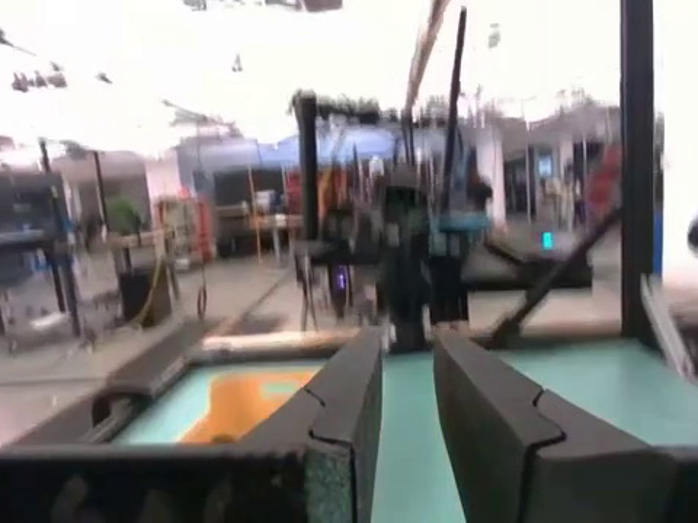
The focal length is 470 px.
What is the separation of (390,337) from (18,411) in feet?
7.88

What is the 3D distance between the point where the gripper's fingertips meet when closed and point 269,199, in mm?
4372

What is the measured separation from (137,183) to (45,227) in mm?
786

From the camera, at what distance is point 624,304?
706 mm

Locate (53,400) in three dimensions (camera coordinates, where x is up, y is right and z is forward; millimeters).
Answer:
(-702, -1496, 2411)

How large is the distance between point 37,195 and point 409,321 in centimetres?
413.2

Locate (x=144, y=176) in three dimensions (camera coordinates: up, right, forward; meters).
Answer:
(0.747, -1.788, 4.186)

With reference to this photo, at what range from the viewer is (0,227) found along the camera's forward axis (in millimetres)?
3738

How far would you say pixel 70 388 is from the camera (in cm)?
250.9

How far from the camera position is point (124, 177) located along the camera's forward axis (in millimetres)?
4130

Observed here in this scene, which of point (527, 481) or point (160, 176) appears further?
point (160, 176)

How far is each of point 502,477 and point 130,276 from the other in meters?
4.07

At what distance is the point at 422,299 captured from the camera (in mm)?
747

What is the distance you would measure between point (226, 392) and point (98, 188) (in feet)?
13.51

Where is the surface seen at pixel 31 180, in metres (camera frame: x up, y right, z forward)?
(0.649, -2.547, 3.844)

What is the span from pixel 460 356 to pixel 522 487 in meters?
0.03

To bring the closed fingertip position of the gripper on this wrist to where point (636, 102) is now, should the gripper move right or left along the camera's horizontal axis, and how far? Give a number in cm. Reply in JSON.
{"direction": "right", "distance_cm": 39.0}

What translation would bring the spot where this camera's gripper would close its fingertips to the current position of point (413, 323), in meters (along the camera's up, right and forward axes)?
(-0.076, 0.087, 0.624)

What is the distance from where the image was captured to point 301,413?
6.6 cm

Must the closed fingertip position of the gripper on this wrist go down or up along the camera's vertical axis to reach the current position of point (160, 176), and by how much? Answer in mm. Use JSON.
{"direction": "up", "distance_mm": 772}

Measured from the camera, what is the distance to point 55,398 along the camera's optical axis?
242.3cm

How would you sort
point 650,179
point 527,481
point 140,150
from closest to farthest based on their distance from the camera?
point 527,481 → point 650,179 → point 140,150

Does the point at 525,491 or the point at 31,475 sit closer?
the point at 31,475

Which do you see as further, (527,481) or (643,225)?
(643,225)

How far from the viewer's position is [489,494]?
0.07 meters

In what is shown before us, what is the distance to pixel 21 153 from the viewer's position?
3841 millimetres

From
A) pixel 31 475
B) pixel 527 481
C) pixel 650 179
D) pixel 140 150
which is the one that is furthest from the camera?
pixel 140 150
